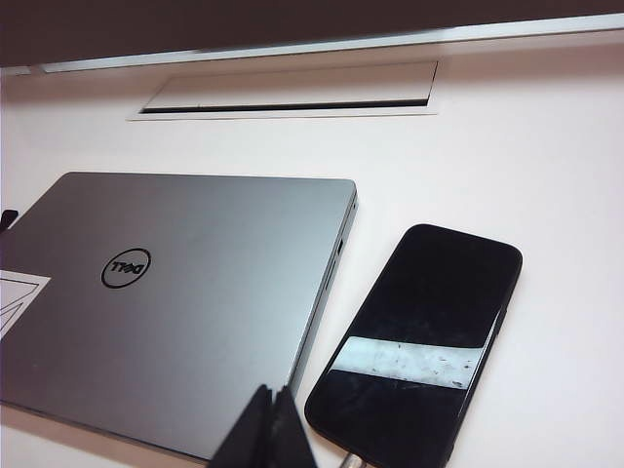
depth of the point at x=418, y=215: 35.3 cm.
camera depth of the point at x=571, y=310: 27.1 cm.
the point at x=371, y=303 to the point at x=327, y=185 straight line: 12.2 cm.
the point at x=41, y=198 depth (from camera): 45.4 cm.
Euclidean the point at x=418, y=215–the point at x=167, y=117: 37.1 cm.
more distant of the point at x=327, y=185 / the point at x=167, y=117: The point at x=167, y=117.
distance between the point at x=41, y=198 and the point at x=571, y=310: 47.9 cm.
